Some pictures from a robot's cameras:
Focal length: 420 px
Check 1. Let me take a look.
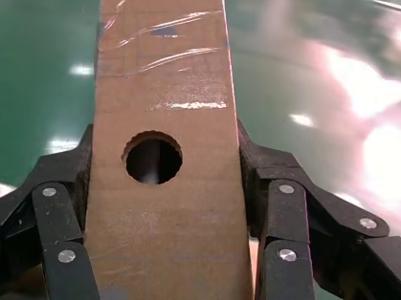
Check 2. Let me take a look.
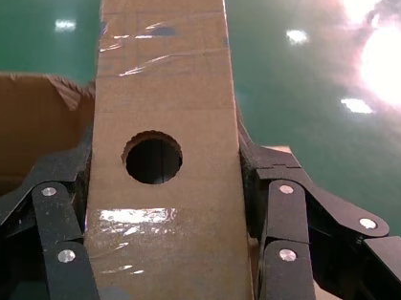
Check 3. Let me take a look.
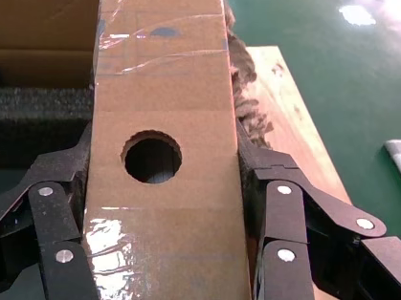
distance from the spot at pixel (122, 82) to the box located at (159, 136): 23 millimetres
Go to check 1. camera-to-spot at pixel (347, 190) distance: 983 millimetres
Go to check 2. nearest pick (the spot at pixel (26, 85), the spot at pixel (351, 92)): the spot at pixel (26, 85)
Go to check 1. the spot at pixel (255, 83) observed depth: 1205 millimetres
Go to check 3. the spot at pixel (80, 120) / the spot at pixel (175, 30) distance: 239 millimetres
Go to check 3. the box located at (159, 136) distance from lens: 139 millimetres
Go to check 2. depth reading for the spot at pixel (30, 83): 397 millimetres
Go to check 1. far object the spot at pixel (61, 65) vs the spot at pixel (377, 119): the spot at pixel (377, 119)
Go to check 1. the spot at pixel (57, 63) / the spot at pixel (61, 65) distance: 11 millimetres
